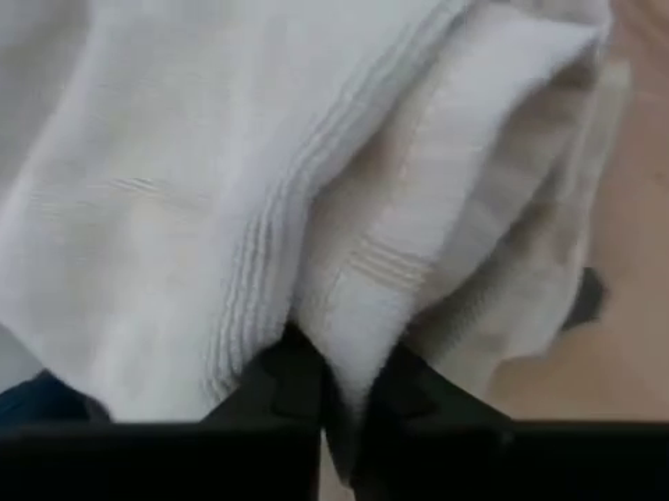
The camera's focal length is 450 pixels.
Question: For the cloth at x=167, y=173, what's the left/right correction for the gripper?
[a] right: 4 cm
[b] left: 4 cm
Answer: b

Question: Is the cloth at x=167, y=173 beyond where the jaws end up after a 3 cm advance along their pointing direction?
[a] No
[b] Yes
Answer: a

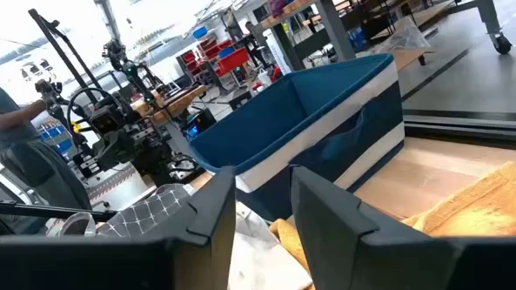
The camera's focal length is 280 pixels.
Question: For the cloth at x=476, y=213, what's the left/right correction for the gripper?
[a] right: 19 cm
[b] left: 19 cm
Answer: a

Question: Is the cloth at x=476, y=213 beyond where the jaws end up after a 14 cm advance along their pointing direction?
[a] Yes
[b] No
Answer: b

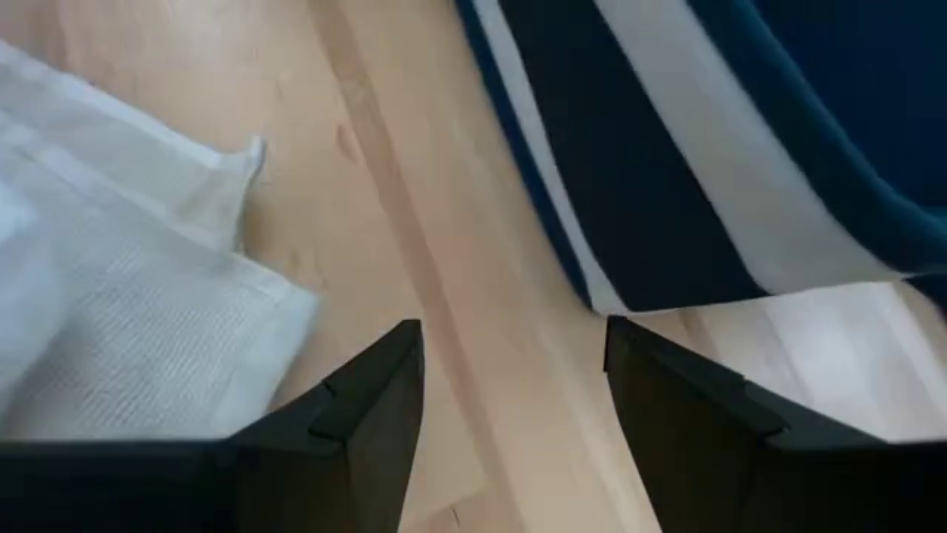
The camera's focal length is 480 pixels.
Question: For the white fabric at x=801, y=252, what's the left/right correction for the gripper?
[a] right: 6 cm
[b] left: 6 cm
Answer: a

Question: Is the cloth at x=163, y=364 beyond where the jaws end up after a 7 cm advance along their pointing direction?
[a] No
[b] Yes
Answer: a

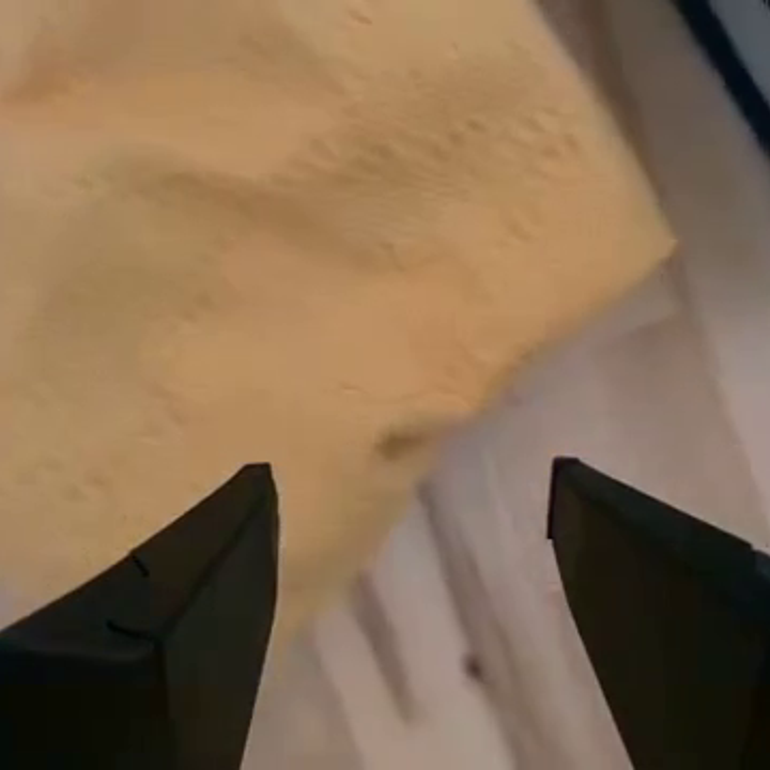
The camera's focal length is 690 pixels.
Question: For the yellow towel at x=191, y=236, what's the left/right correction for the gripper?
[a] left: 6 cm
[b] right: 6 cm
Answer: a

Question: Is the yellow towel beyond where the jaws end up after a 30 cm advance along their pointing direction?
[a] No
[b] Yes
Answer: a

